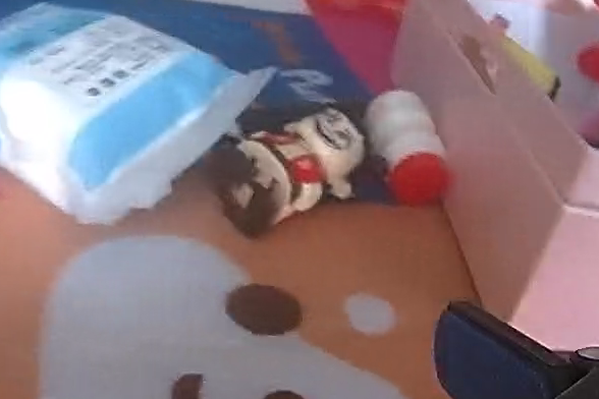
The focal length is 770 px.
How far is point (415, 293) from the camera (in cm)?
22.8
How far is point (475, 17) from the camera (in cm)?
26.5
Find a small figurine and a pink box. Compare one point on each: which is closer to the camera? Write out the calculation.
Small figurine: pixel (268, 178), depth ≈ 24.1 cm
Pink box: pixel (585, 247), depth ≈ 18.4 cm
Depths: 18.4 < 24.1
Answer: pink box
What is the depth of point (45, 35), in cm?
25.5
